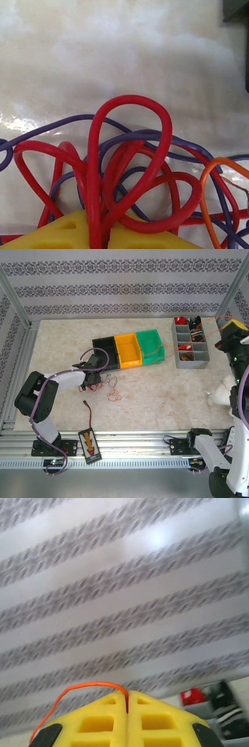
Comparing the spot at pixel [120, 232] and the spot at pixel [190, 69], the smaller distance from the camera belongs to the spot at pixel [120, 232].
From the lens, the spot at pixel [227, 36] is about 10.5cm away.
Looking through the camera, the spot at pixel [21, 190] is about 9.8cm away.
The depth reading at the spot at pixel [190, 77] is 10.4cm.
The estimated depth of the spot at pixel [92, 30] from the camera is 10.1cm.
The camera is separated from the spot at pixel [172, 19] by 10.3cm.
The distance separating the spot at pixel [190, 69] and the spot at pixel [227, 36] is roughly 1.8cm.
